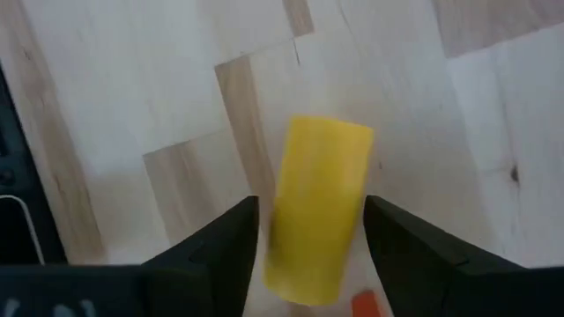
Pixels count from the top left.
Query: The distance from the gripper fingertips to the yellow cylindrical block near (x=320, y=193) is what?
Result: The yellow cylindrical block near (x=320, y=193) is 30 mm away.
